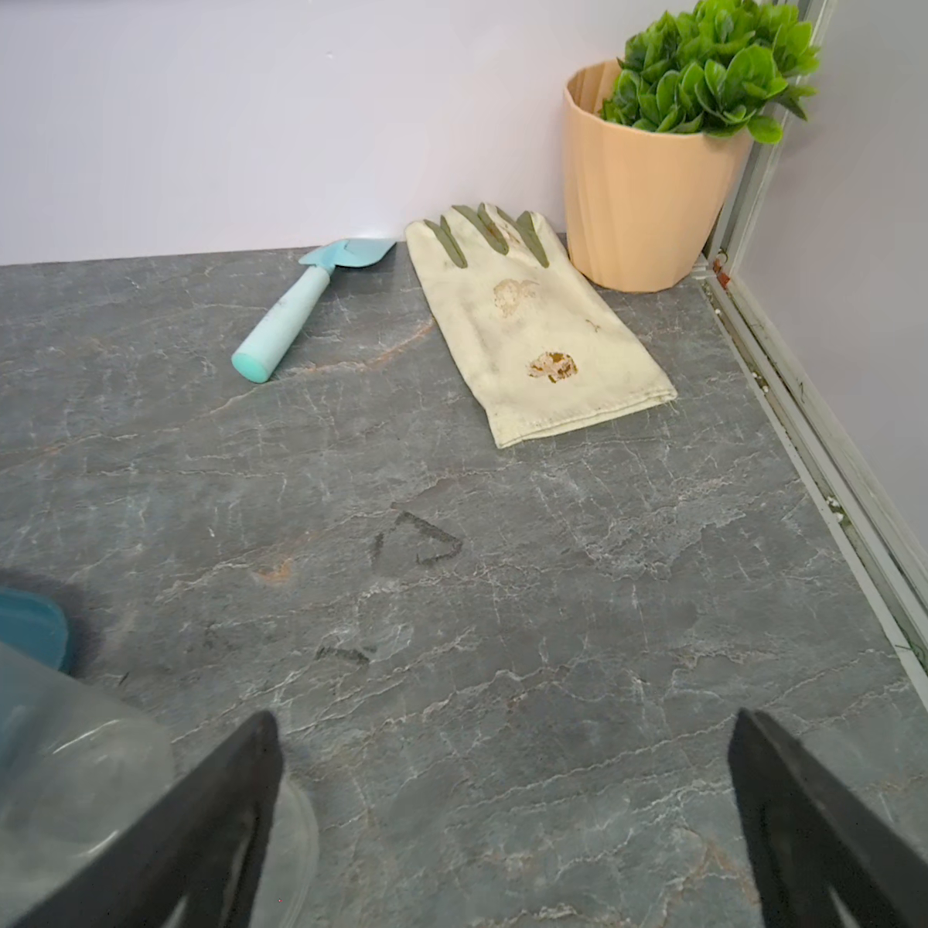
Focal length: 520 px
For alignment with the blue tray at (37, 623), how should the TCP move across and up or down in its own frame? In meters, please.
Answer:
Move 0.233 m left and 0.099 m down.
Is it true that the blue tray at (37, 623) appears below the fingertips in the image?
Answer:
No.
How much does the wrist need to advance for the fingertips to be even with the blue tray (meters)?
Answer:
Roughly 0.131 m ahead of the tips.
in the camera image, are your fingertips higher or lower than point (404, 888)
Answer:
In the camera image, the fingertips appear higher than point (404, 888).
